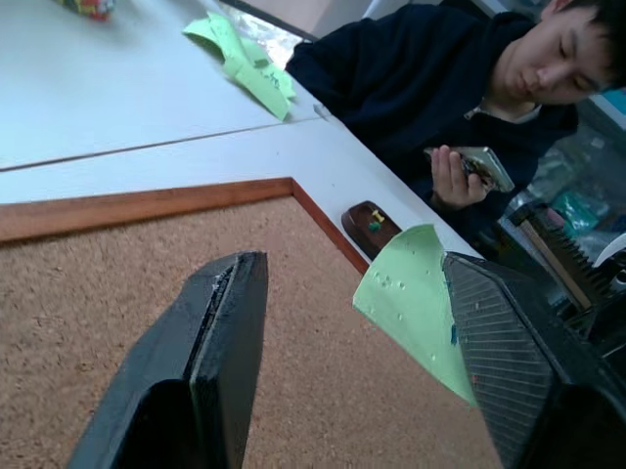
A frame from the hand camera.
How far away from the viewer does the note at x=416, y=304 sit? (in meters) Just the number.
0.112
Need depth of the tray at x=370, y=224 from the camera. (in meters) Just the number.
0.390
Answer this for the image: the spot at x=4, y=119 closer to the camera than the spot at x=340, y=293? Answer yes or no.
Yes
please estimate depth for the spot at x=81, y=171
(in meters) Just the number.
0.215
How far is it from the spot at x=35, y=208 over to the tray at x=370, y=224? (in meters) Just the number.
0.287
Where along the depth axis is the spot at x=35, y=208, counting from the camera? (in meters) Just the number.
0.163
